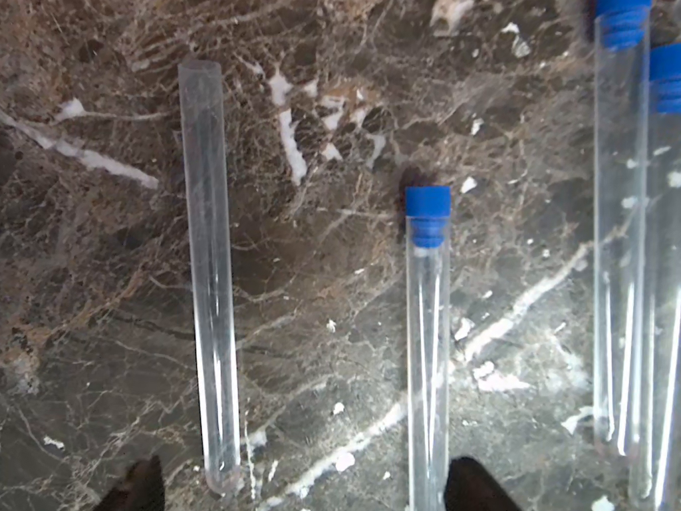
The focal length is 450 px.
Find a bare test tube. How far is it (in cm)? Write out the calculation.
Pixel: (213, 281)
Endpoints: (199, 60), (226, 496)
Apparent size = sqrt((226 - 199)**2 + (496 - 60)**2) = 437 px
Actual size ~ 16.1 cm
Distance from the camera = focal length * actual size / apparent size = 450 * 16.1 / 437 = 16.6 cm
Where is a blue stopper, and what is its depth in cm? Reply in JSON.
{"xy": [429, 214], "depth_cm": 15.5}
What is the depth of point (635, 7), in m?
0.148
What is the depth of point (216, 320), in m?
0.175
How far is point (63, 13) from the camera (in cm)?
16.9
